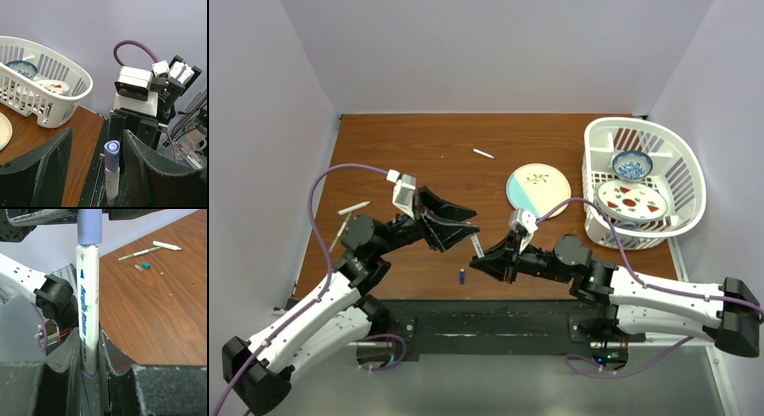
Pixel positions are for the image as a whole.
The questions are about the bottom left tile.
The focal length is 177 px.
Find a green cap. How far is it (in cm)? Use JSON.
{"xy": [144, 266], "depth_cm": 54.3}
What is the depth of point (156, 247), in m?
0.57
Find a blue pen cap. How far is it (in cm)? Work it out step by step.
Pixel: (90, 222)
Opposite edges: (77, 223), (102, 223)
Size in the image = 102 - 77 = 25 px
Real size: about 1.2 cm
Distance = focal length * real size / size in the image = 177 * 1.2 / 25 = 8.5 cm
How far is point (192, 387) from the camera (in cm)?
3.1
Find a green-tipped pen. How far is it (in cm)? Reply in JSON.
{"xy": [140, 253], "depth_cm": 58.7}
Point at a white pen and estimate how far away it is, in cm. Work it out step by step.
Pixel: (166, 245)
Opposite edges: (152, 242), (182, 249)
Size in the image = sqrt((182 - 152)^2 + (249 - 242)^2) = 31 px
Real size: about 10.3 cm
Distance = focal length * real size / size in the image = 177 * 10.3 / 31 = 58.8 cm
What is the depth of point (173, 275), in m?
0.48
